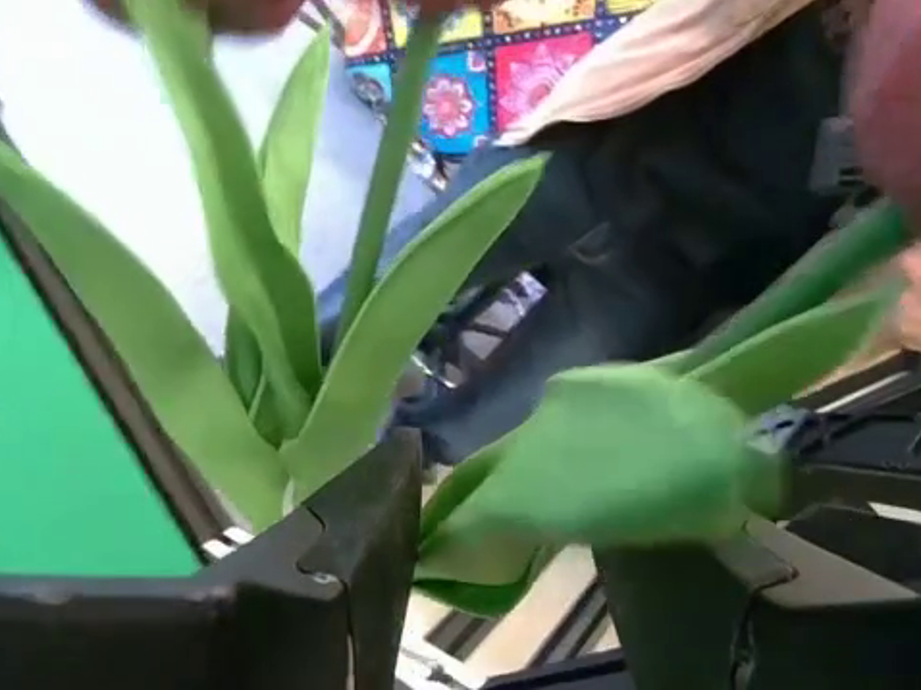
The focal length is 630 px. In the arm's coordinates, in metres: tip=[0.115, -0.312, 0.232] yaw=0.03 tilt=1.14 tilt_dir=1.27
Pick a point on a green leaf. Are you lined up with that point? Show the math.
Green leaf: pixel (615, 469)
Spot straight below the gripper: (129, 686)
Offset right in the image ~ -0.010 m (measured parallel to the ground, though from here the point appears right of the landing spot)
Offset up in the image ~ -0.020 m (measured parallel to the ground, though from here the point appears above the landing spot)
Image right, in the arm's axes = (cos(yaw), sin(yaw)) = (cos(0.03), sin(0.03)) = (1.000, 0.030)
Image up, in the arm's axes = (-sin(yaw), cos(yaw)) = (-0.030, 1.000)
Move = offset right * image right + offset up * image up = -0.010 * (1.000, 0.030) + (-0.020) * (-0.030, 1.000) = (-0.009, -0.020) m
Target = tip + move = (0.115, -0.312) + (-0.009, -0.020) = (0.106, -0.332) m
Distance to move = sqrt((-0.009)**2 + (-0.020)**2) = 0.022 m
Lined up (within 0.02 m)? 0.022 >= 0.02, so no
